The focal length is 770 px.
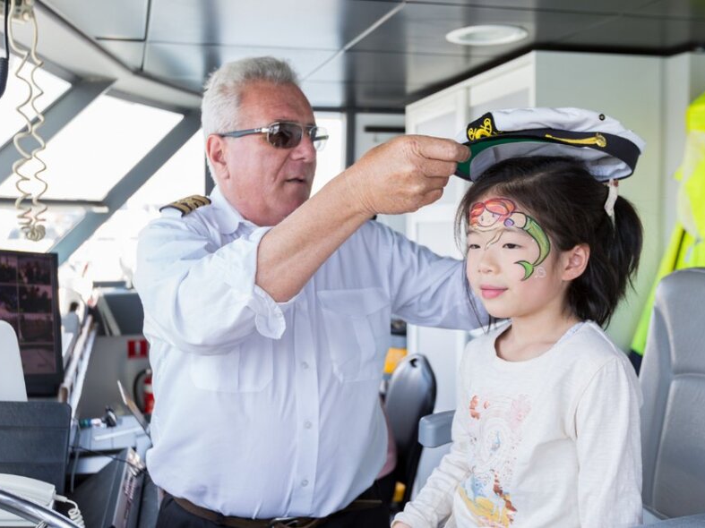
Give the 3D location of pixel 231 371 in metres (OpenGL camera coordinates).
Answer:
(-0.27, -0.24, -1.70)

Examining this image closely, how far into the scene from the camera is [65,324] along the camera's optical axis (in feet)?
13.2

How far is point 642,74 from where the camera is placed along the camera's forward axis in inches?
153

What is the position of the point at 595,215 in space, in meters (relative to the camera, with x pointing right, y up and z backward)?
(0.49, 0.10, -1.56)

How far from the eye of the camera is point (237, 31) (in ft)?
11.8

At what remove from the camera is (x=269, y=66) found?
6.27ft

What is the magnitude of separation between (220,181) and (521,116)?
0.85m

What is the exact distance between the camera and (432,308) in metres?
2.06

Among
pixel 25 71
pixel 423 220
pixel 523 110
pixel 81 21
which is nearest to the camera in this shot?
pixel 523 110

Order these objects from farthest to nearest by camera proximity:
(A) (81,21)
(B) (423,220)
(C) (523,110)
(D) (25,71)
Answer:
(B) (423,220) → (D) (25,71) → (A) (81,21) → (C) (523,110)

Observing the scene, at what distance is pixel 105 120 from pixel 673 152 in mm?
3575

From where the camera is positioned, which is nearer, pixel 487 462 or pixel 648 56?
pixel 487 462

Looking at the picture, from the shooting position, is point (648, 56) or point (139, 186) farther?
point (139, 186)

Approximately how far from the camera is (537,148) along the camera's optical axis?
1.62 m

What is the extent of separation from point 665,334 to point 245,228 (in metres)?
1.10

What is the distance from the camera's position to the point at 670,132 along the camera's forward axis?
3.85 meters

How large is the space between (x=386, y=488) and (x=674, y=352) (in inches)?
57.1

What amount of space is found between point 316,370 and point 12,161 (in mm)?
2908

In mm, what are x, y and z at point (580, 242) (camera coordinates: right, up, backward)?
(452, 42, -1531)

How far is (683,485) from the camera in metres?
1.86

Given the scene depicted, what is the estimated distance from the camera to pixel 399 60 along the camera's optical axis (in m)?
4.27

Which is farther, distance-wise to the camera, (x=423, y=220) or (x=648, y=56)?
(x=423, y=220)

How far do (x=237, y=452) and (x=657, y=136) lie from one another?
3.01 m
